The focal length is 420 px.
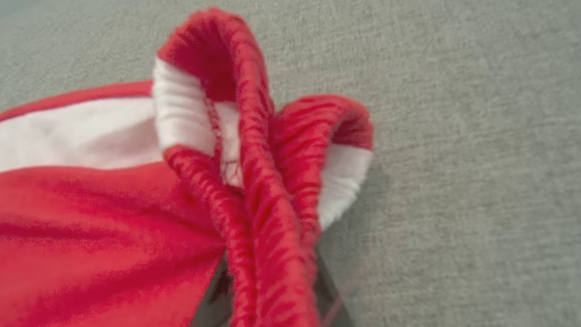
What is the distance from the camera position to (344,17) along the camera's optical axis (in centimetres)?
15.1

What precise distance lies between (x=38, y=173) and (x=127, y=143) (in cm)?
2.7

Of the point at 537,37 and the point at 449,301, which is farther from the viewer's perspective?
the point at 537,37

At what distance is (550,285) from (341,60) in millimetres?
85

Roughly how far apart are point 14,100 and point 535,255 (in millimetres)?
209

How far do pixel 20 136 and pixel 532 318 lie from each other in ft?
0.487

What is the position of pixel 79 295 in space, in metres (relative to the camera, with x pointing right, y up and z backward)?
(-0.053, -0.033, -0.098)

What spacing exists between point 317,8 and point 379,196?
87 millimetres

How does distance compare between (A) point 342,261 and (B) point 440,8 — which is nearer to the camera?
(A) point 342,261

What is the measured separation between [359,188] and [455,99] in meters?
0.038

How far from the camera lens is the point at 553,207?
0.089 meters

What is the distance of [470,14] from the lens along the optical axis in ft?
0.440

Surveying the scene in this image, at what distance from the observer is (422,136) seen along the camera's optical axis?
0.109 meters

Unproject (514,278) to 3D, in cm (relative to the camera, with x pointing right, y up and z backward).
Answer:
(4.3, -2.2, -8.2)

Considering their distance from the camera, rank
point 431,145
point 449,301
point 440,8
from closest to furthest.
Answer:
point 449,301 → point 431,145 → point 440,8

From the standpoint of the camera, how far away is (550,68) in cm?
11.2

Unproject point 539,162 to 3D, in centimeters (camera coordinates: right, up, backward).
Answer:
(5.4, 0.0, -9.7)

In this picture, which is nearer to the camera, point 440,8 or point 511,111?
point 511,111

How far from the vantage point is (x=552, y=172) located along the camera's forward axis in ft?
0.309

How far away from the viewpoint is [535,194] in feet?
0.301

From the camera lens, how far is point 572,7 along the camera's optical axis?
12.5cm

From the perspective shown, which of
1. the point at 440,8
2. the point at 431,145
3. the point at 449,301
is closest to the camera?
the point at 449,301

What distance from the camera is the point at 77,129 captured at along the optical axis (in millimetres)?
128
